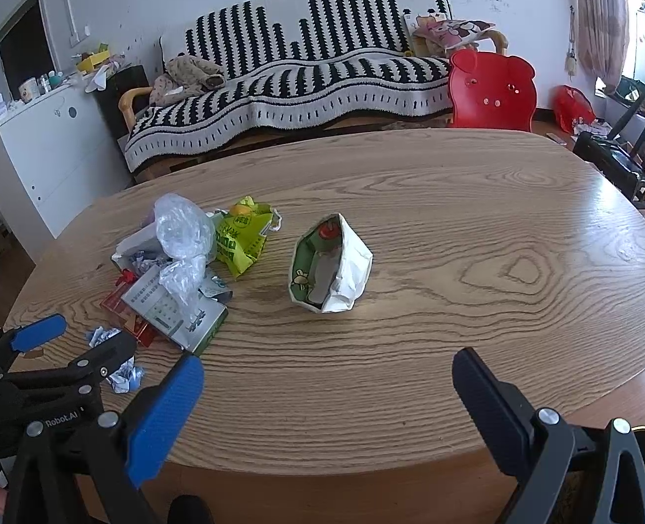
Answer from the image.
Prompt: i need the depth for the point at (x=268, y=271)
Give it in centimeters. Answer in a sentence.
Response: The point at (x=268, y=271) sits about 31.9 cm away.

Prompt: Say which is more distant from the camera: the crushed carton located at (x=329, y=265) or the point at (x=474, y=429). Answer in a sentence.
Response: The crushed carton located at (x=329, y=265) is further.

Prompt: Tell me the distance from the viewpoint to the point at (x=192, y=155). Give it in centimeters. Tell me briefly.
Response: About 110.7 cm from the camera.

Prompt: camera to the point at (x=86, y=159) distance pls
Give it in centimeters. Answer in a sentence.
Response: Its depth is about 123.6 cm.

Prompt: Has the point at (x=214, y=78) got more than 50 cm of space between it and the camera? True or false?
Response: true

